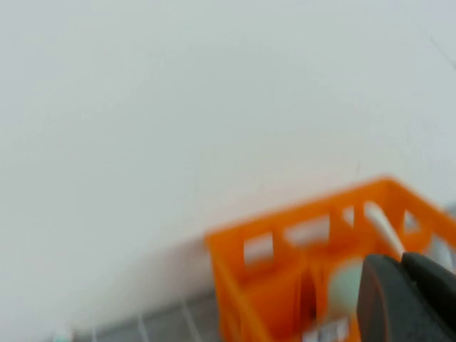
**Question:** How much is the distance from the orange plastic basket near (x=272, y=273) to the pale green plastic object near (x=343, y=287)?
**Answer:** 10.0 cm

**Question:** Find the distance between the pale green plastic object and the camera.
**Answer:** 37.7 cm

